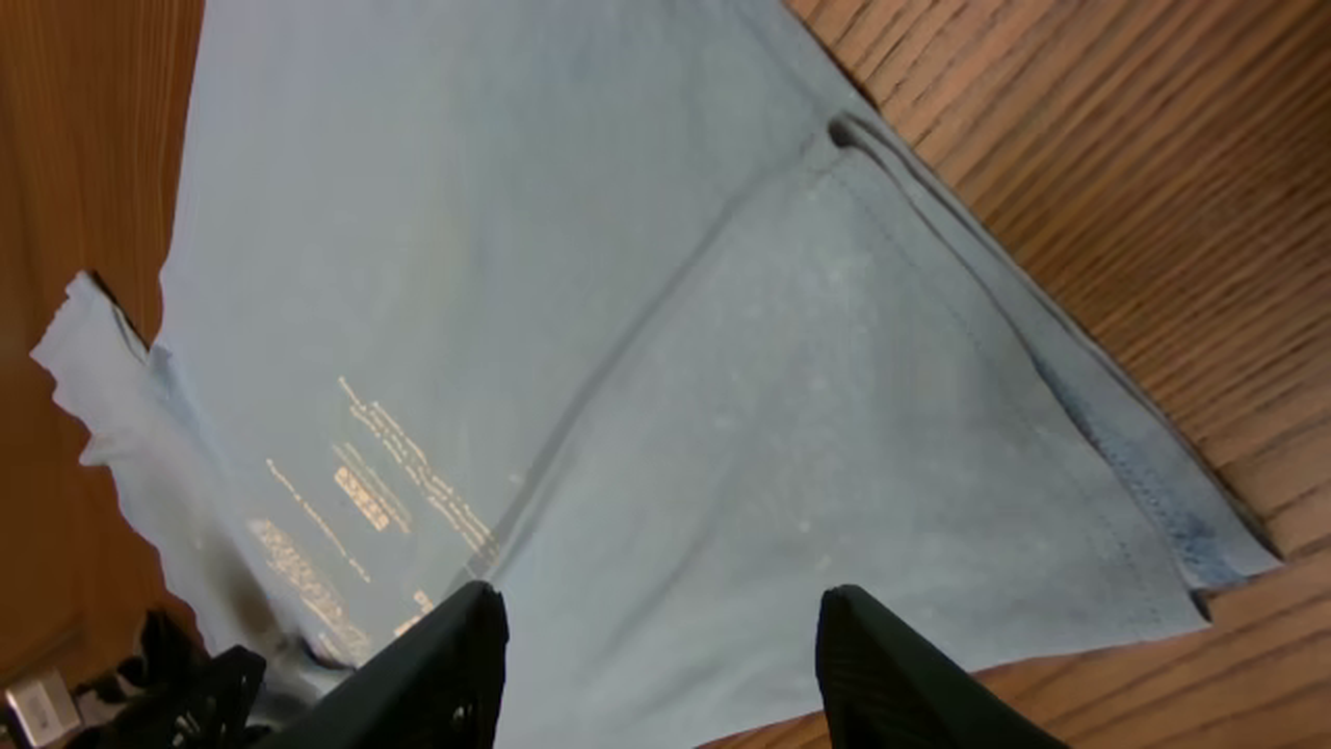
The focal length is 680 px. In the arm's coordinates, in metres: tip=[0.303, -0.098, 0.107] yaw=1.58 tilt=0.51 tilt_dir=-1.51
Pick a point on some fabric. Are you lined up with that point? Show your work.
Fabric: pixel (608, 350)
Spot straight below the gripper: (868, 337)
Error right in the picture ≈ -0.087 m
Error up in the picture ≈ -0.024 m
Picture right, in the arm's axes = (cos(yaw), sin(yaw)) = (cos(1.58), sin(1.58)) = (-0.009, 1.000)
Picture up, in the arm's axes = (-sin(yaw), cos(yaw)) = (-1.000, -0.009)
Move = error right · picture right + error up · picture up = -0.087 · (-0.009, 1.000) + (-0.024) · (-1.000, -0.009) = (0.025, -0.087) m
New position = tip + move = (0.303, -0.098) + (0.025, -0.087) = (0.328, -0.185) m
Length of the move = √(0.025² + (-0.087)²) = 0.091 m
Lined up (within 0.02 m)? 0.091 ≥ 0.02, so no
